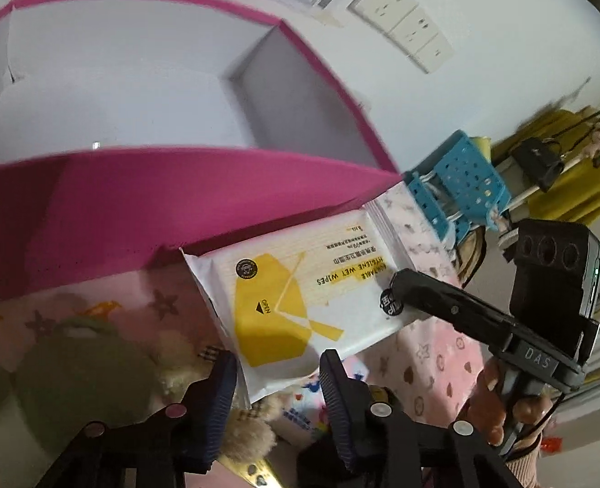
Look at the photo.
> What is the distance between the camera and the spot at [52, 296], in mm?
111
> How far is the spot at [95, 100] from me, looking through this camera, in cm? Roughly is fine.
18
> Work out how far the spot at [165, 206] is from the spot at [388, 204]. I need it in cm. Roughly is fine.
34
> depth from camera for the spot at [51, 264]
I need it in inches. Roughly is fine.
4
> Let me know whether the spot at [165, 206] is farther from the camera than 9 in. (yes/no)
no
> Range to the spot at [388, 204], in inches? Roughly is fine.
15
